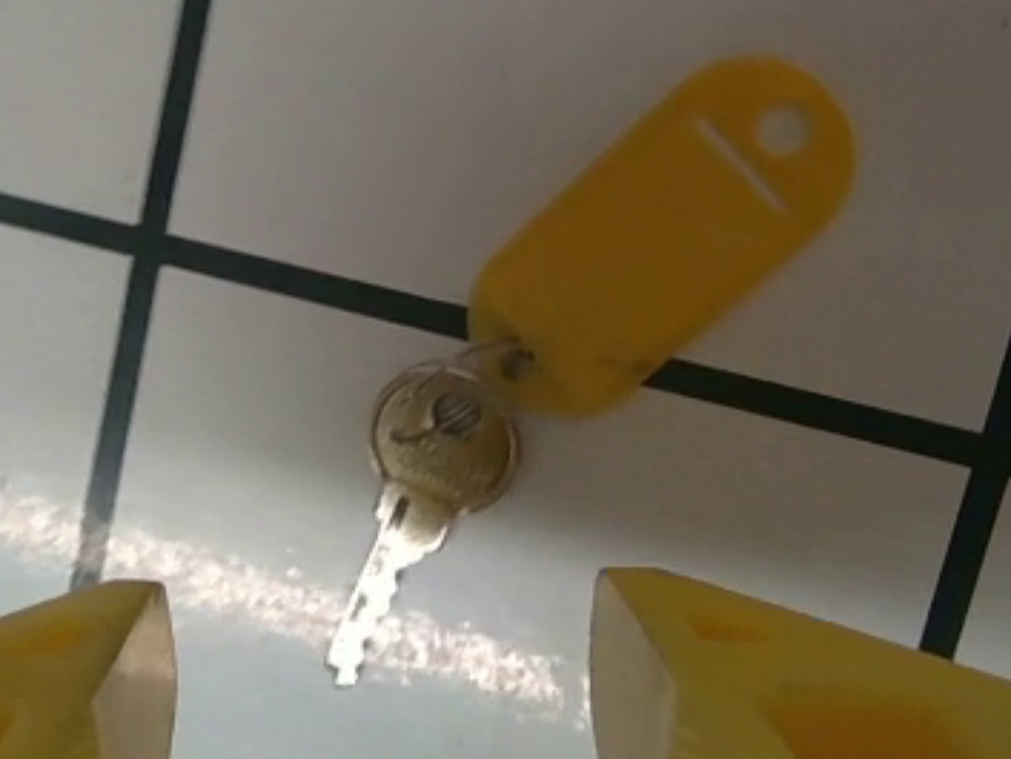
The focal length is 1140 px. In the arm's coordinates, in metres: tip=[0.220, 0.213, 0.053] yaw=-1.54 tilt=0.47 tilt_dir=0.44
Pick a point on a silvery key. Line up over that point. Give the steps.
Silvery key: at (428, 482)
Going straight down, the gripper lands at: (446, 498)
Error right in the image ≈ -0.002 m
Error up in the image ≈ 0.002 m
Image right, in the arm's axes = (cos(yaw), sin(yaw)) = (cos(-1.54), sin(-1.54)) = (0.031, -1.000)
Image up, in the arm's axes = (-sin(yaw), cos(yaw)) = (1.000, 0.031)
Move = error right × image right + error up × image up = -0.002 × (0.031, -1.000) + 0.002 × (1.000, 0.031) = (0.002, 0.002) m
Goal = tip + move = (0.220, 0.213) + (0.002, 0.002) = (0.222, 0.215) m
Distance to move = √(0.002² + 0.002²) = 0.003 m
Lined up before the move (within 0.02 m)? 0.003 < 0.02, so yes
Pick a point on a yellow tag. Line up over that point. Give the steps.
Yellow tag: at (668, 236)
Going straight down, the gripper lands at: (446, 498)
Error right in the image ≈ 0.026 m
Error up in the image ≈ 0.031 m
Image right, in the arm's axes = (cos(yaw), sin(yaw)) = (cos(-1.54), sin(-1.54)) = (0.031, -1.000)
Image up, in the arm's axes = (-sin(yaw), cos(yaw)) = (1.000, 0.031)
Move = error right × image right + error up × image up = 0.026 × (0.031, -1.000) + 0.031 × (1.000, 0.031) = (0.032, -0.025) m
Goal = tip + move = (0.220, 0.213) + (0.032, -0.025) = (0.252, 0.188) m
Distance to move = √(0.032² + (-0.025)²) = 0.041 m
Lined up before the move (within 0.02 m)? 0.041 ≥ 0.02, so no
